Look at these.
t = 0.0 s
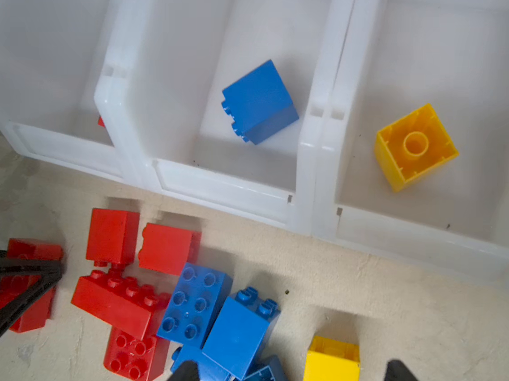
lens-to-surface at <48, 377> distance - 26.6cm
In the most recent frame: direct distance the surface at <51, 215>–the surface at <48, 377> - 12.7cm
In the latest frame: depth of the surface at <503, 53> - 18.6cm
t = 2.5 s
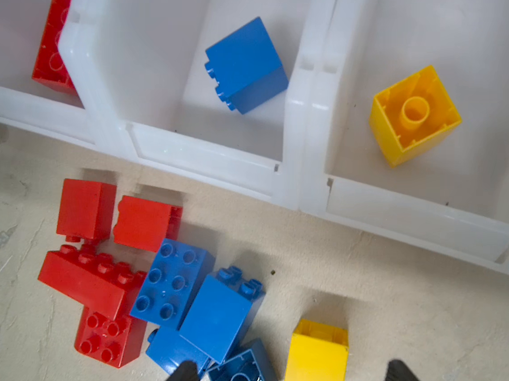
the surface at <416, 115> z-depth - 15.3cm
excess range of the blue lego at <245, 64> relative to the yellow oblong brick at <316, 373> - 3.1cm
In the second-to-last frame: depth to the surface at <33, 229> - 29.4cm
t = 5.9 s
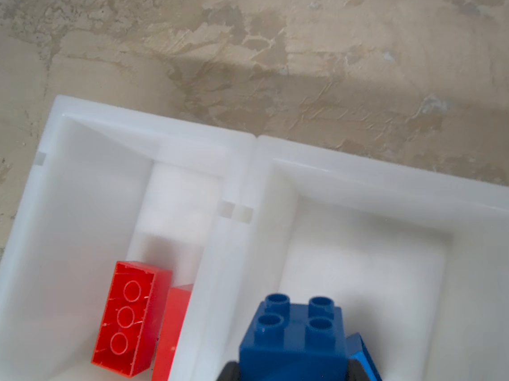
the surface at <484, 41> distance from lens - 19.2cm
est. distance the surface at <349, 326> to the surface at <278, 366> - 11.8cm
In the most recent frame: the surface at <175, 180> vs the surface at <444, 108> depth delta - 5.1cm
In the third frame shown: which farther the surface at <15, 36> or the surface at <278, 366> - the surface at <15, 36>
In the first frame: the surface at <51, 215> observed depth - 29.0cm
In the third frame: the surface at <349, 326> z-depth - 18.1cm
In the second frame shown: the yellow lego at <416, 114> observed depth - 15.3cm
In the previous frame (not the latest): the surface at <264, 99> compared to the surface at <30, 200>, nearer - the surface at <264, 99>
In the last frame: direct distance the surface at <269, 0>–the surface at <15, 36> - 25.6cm
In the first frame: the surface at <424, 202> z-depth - 18.8cm
